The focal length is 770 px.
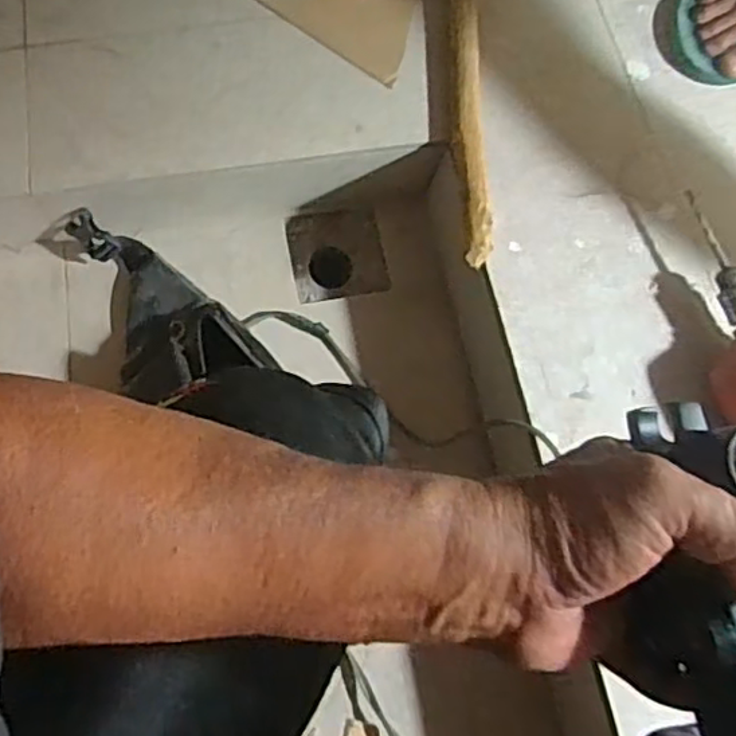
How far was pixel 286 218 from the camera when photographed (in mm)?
815

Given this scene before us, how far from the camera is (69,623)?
10.98 inches

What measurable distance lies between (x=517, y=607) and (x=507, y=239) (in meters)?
0.45

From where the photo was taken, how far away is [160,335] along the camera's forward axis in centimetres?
73.6

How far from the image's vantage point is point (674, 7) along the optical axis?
780 mm

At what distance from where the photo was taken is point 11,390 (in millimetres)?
275

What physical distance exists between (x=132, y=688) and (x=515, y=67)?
2.124 feet

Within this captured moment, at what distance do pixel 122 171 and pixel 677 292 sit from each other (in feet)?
1.68

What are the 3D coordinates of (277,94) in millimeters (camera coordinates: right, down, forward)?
(-89, -270, 714)

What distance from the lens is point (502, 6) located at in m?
0.76

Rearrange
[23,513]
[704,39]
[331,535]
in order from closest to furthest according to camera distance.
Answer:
1. [23,513]
2. [331,535]
3. [704,39]

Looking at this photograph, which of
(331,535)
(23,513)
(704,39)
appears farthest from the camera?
(704,39)

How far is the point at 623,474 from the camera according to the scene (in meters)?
0.31

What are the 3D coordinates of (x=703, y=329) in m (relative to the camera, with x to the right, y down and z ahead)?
(0.277, -0.040, 0.692)

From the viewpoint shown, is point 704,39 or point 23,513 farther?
point 704,39

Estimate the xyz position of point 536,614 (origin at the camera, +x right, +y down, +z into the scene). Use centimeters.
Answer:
(6.1, 8.8, 32.1)

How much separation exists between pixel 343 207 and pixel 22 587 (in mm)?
633

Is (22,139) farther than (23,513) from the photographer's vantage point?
Yes

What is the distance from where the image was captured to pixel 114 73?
0.70 metres

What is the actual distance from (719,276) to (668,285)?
0.133 feet

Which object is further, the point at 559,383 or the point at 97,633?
the point at 559,383

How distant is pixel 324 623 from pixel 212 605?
0.04 meters

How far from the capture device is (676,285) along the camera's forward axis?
28.08 inches
